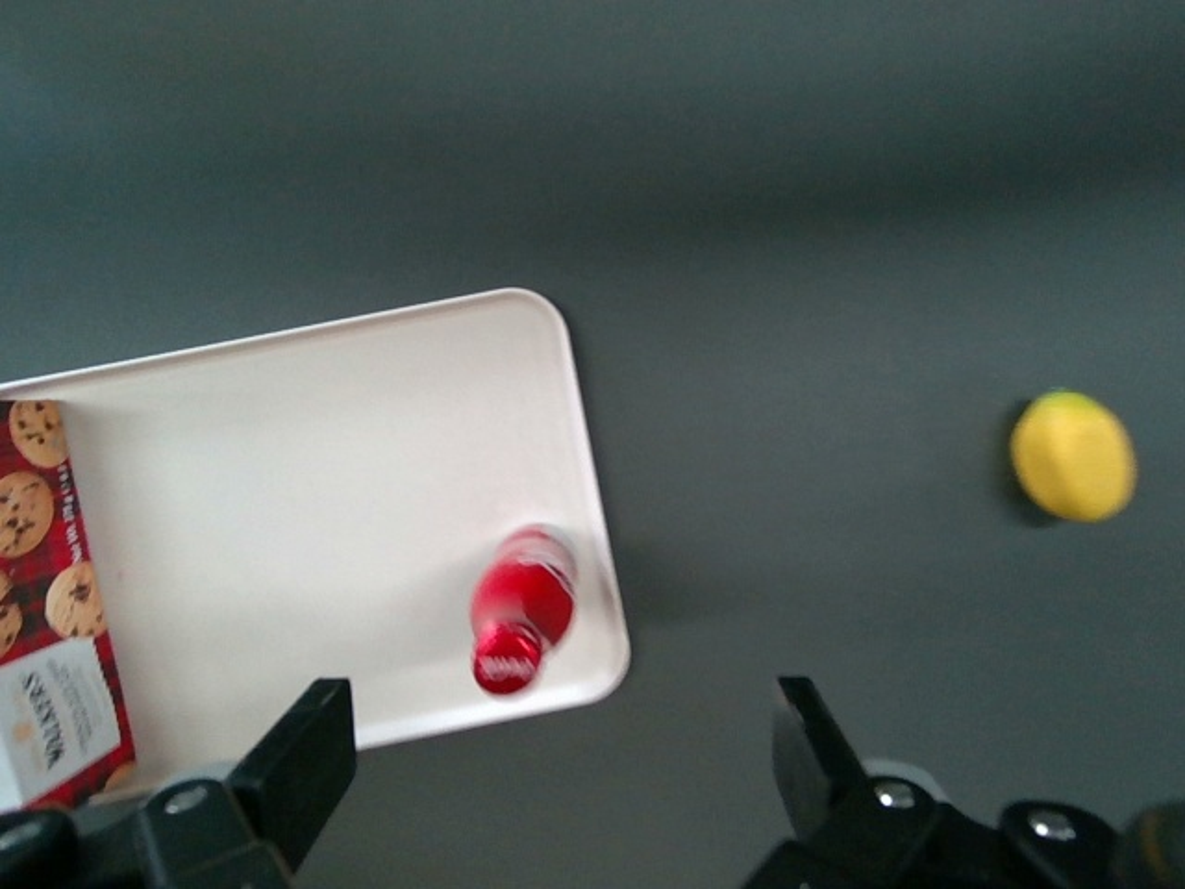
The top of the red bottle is 16cm above the table.
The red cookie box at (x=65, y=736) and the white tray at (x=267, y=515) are 16cm apart.
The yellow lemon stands 5cm high.
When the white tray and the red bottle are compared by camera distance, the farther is the white tray.
